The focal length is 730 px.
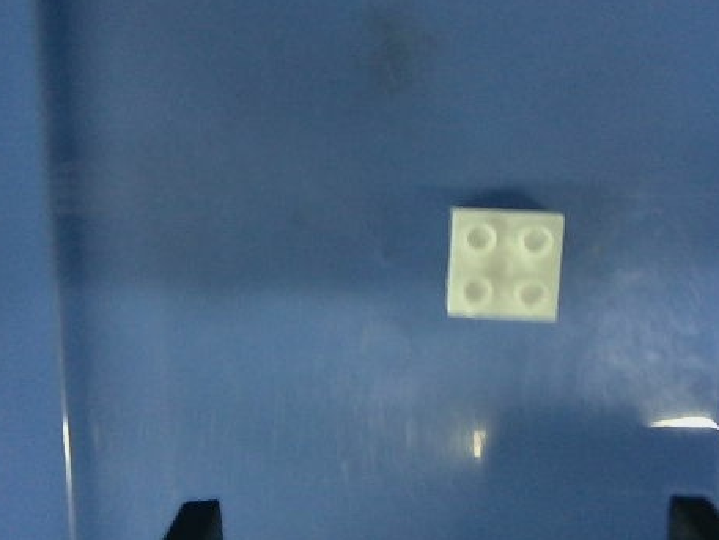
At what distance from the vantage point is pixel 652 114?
230 mm

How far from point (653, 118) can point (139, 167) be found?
17.1 cm

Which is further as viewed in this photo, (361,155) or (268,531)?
(268,531)

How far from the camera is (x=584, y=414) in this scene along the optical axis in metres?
0.246

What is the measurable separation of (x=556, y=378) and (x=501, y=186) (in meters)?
0.068

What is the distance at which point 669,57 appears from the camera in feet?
0.745

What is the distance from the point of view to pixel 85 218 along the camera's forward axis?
25.0 centimetres

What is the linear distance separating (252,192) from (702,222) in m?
0.149

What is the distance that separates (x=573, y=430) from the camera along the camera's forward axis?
0.247 meters

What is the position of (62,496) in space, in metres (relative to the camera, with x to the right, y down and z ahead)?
(-0.103, 0.079, 0.261)

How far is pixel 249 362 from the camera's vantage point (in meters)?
0.253

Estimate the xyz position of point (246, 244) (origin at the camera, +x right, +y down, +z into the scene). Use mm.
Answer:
(-38, -9, 247)

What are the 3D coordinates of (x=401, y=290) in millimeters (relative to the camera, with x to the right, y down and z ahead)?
(14, 7, 244)

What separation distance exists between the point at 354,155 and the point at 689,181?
110 millimetres

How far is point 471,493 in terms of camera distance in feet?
0.833

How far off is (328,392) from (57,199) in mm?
112

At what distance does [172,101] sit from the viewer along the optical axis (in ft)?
0.799

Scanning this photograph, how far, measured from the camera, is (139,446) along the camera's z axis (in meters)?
0.261

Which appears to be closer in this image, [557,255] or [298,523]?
[557,255]

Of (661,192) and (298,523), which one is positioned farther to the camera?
(298,523)

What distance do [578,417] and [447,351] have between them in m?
0.050
